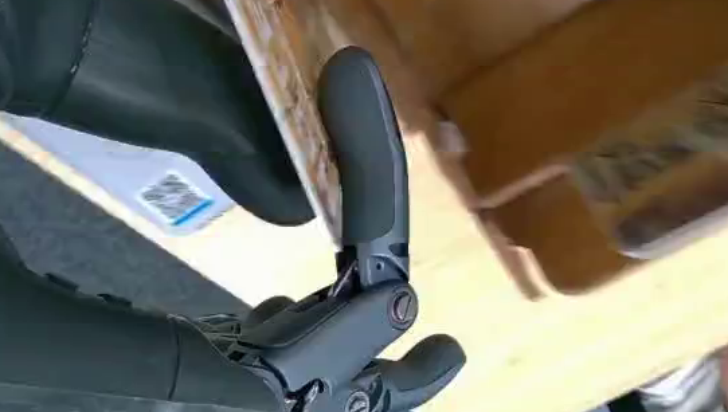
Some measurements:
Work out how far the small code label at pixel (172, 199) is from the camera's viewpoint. around 25.3cm
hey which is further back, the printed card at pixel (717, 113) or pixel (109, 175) pixel (109, 175)
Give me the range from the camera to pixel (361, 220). around 12.6cm
